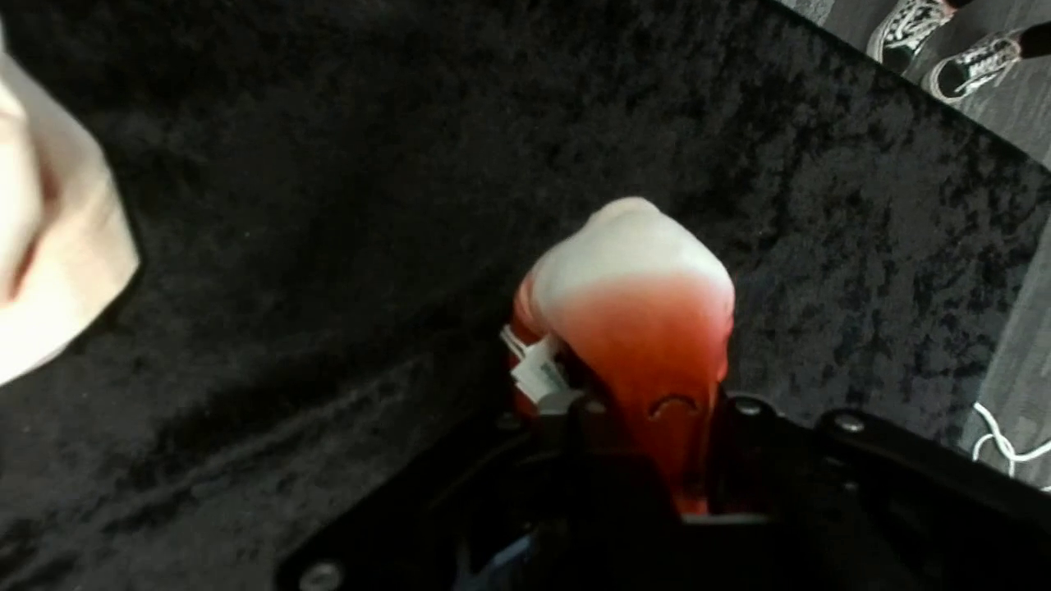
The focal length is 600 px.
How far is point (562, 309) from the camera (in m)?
0.147
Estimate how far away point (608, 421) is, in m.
0.123
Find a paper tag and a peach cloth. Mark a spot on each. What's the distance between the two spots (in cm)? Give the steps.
Paper tag: pixel (538, 372), depth ≈ 15.2 cm
Peach cloth: pixel (67, 247), depth ≈ 15.3 cm
Gap across the image ≈ 12.4 cm
Depth gap = 15.3 - 15.2 = 0.1 cm
Straight-line distance = √(gap across the image² + depth gap²) = √(12.4² + 0.1²) = 12.4 cm
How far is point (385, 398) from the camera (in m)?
0.196
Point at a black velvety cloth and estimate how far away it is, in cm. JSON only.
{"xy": [366, 146], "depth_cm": 18.3}
